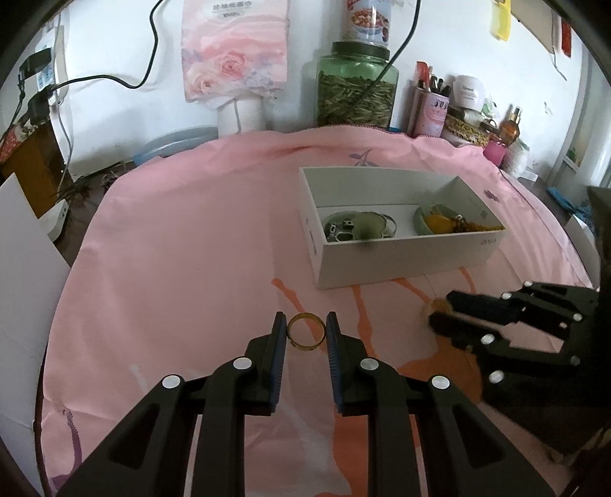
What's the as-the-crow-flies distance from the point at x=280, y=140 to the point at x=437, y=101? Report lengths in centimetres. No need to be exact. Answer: Looks like 28 centimetres.
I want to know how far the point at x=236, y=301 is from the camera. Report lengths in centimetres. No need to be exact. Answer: Maybe 16 centimetres.
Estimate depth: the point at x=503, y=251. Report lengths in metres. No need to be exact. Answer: Depth: 0.21 metres.
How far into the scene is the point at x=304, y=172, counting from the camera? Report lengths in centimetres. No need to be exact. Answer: The camera is 19 centimetres from the point at x=304, y=172.
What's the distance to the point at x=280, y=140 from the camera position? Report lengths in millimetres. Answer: Somewhere near 260 millimetres.
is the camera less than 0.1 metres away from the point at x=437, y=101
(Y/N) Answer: N
